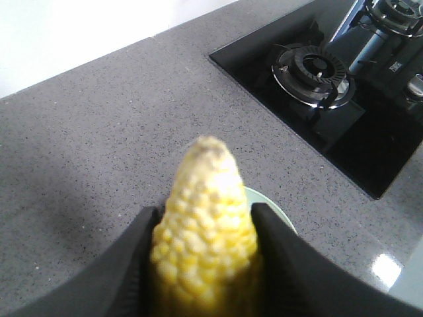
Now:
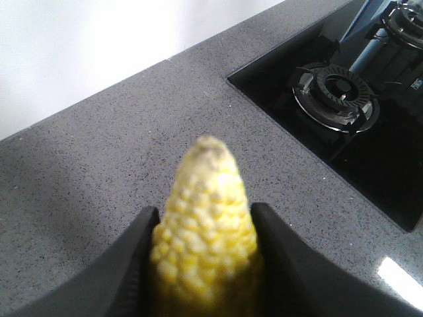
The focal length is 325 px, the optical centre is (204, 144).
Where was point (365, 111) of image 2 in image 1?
[341, 89]
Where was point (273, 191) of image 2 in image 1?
[246, 158]
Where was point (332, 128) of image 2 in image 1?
[308, 103]
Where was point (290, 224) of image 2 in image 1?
[260, 188]
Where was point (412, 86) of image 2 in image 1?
[390, 68]
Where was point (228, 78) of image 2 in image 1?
[210, 55]
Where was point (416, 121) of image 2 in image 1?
[391, 100]
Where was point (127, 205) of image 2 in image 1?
[104, 165]
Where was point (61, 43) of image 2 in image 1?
[44, 11]
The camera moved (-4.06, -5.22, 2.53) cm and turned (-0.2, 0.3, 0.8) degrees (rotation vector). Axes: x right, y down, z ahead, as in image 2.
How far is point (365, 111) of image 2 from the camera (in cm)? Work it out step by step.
In image 1: (341, 89)
Lens distortion: small
With the camera's turn undone = (341, 89) rotated by (0.2, -0.3, -0.8) degrees = (338, 86)
Shift in x = 338 − 365 = -27 px
Pixels from centre = 338 − 204 = 134 px
Depth = (focal length × move right − pixels from centre × move ahead) ÷ shift = (325 × (-4.06) − 134 × 2.53) ÷ (-27) = (-1319.5 − 339.02) ÷ (-27) = -1658.52 ÷ (-27) = 61.4 cm
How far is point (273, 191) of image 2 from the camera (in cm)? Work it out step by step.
In image 1: (246, 158)
Lens distortion: small
With the camera's turn undone = (246, 158) rotated by (0.2, -0.3, -0.8) degrees = (244, 156)
Shift in y = 156 − 191 = -35 px
Pixels from centre = 156 − 144 = 12 px
Depth = (focal length × move down − pixels from centre × move ahead) ÷ shift = (325 × (-5.22) − 12 × 2.53) ÷ (-35) = (-1696.5 − 30.36) ÷ (-35) = -1726.86 ÷ (-35) = 49.3 cm
